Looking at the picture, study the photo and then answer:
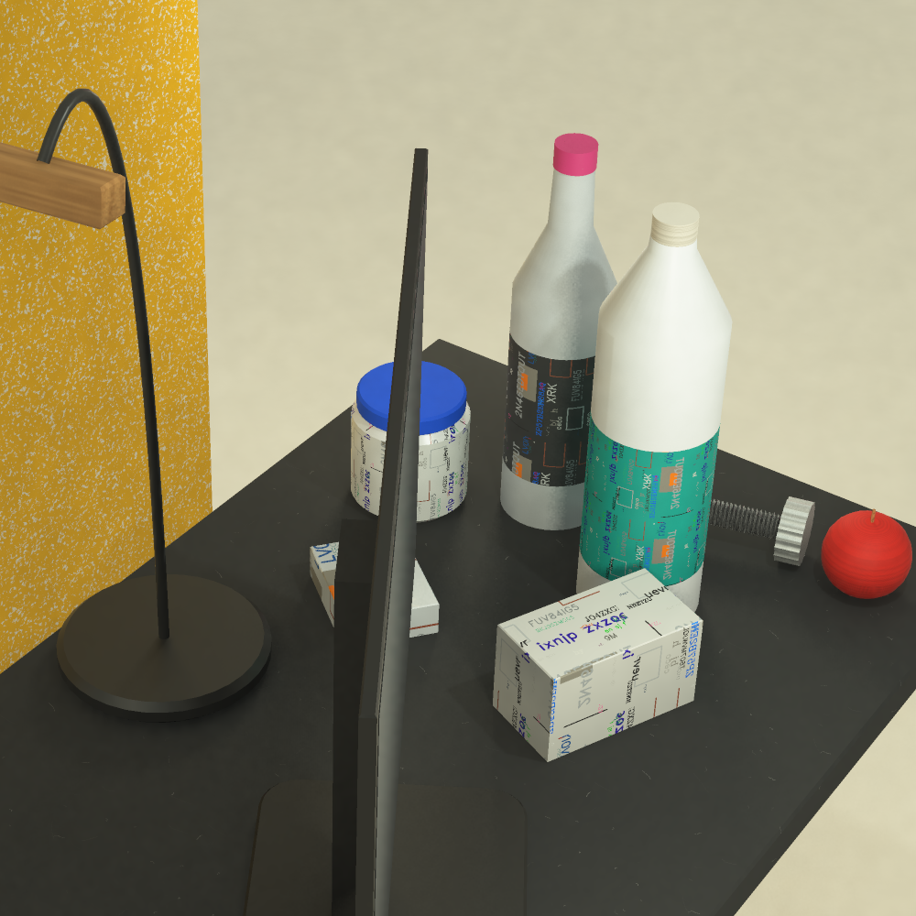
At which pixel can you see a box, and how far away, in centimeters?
[596, 663], 154.2 centimeters

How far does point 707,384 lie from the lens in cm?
157.0

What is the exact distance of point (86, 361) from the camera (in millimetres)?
2020

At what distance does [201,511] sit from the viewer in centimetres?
226.0

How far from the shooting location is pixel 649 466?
1597mm

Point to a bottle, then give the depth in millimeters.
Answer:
(555,350), 1682 millimeters

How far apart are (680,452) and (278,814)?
0.356m

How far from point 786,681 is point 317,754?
328mm

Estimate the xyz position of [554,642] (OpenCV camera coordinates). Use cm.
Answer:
(6.3, 12.0, 155.6)

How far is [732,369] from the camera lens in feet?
10.140

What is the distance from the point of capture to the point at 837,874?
235.7 cm

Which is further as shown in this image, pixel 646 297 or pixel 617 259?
pixel 617 259

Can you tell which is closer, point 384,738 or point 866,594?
point 384,738

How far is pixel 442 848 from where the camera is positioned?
1.486m

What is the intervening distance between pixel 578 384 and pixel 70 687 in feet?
1.355

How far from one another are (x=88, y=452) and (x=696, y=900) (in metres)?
0.807

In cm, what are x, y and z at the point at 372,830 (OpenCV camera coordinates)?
(-3.8, 16.4, 105.5)

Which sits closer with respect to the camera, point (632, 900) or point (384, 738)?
point (384, 738)

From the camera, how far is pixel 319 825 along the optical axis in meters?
1.498
